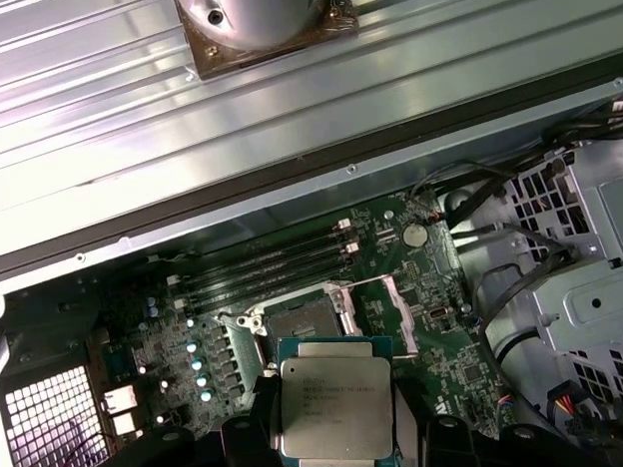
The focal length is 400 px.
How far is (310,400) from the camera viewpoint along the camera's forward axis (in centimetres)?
14.7

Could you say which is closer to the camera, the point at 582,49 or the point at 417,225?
the point at 417,225

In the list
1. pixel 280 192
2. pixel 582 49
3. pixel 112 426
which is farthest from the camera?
pixel 582 49

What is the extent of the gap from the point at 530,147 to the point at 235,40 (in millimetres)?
278

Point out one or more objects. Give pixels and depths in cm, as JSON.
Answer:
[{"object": "cpu cover", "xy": [401, 309], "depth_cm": 32.8}]

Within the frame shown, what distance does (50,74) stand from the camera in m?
0.384

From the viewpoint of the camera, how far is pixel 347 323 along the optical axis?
0.320m

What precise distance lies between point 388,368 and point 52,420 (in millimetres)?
230

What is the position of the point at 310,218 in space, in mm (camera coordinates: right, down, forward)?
(-1, -13, 333)

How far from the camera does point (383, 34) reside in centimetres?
38.2

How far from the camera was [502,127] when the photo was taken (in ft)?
0.626

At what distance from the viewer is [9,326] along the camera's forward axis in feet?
0.677

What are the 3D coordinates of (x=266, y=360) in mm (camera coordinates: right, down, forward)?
(-38, 105, 325)

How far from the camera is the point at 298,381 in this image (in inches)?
5.85

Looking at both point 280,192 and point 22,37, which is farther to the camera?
point 22,37

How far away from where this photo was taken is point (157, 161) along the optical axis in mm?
373

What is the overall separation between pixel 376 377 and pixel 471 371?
8.39 inches

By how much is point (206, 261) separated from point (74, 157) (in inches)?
6.80
